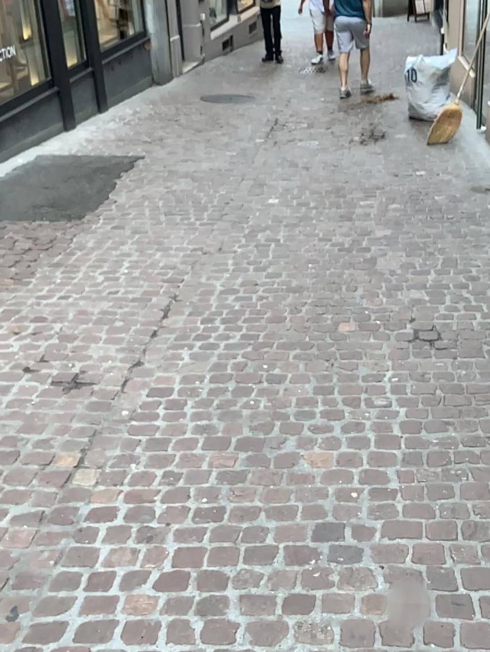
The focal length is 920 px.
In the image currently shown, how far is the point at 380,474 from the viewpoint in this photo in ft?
9.74

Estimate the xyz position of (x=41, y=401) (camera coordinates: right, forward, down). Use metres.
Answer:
(-0.79, 3.63, 0.29)

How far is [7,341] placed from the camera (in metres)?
4.22

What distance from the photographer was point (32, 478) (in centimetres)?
309

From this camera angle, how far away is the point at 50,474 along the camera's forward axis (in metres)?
3.12

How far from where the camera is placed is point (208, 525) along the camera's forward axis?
278 cm

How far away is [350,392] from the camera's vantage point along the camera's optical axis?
11.6 feet

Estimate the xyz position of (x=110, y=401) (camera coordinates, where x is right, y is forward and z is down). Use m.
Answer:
(-0.52, 3.60, 0.29)

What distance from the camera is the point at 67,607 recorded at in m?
2.47

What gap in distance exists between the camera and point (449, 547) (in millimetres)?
2562

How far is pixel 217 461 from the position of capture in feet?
10.3

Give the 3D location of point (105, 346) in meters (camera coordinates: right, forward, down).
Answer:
(-0.61, 4.12, 0.09)
